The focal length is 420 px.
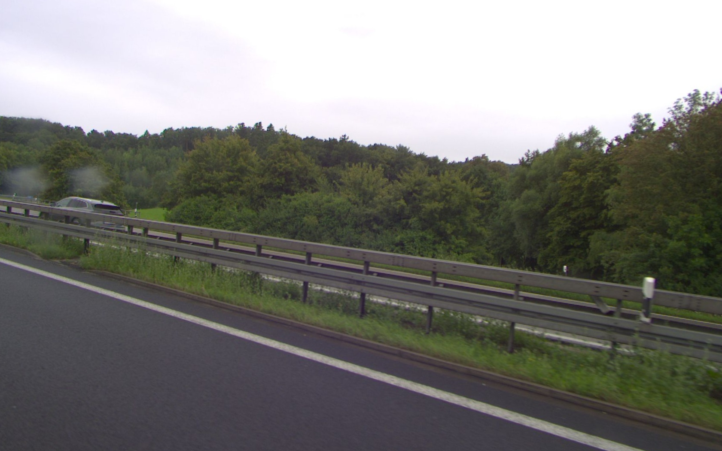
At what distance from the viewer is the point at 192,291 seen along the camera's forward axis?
852 centimetres

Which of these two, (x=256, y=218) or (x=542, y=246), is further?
(x=542, y=246)

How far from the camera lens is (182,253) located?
969cm

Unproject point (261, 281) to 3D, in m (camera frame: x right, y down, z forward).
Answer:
(-2.10, 1.14, 8.78)

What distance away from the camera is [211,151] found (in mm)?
37655

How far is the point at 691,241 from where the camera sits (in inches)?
746

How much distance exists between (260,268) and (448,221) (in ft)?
69.6

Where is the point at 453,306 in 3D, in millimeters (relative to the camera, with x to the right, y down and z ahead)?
(1446, 1229, 6674)

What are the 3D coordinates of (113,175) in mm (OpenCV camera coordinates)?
(-36623, -7143, 61521)

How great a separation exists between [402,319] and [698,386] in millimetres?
3895

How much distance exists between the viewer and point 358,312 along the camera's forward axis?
800 centimetres

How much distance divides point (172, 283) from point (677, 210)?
21697 millimetres

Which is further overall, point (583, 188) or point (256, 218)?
point (583, 188)

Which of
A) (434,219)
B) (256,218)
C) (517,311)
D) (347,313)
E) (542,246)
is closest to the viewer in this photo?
(517,311)

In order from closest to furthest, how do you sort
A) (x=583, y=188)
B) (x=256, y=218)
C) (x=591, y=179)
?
(x=256, y=218) < (x=591, y=179) < (x=583, y=188)

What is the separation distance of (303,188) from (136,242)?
22772 millimetres

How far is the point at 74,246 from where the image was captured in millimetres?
12660

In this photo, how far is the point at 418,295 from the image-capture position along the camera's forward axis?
6.98m

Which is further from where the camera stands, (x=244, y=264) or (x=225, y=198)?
(x=225, y=198)

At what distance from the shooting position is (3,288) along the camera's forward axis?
265 inches

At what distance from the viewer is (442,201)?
27.1 meters

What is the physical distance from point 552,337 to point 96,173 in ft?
189

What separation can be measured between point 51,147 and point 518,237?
62.1 meters
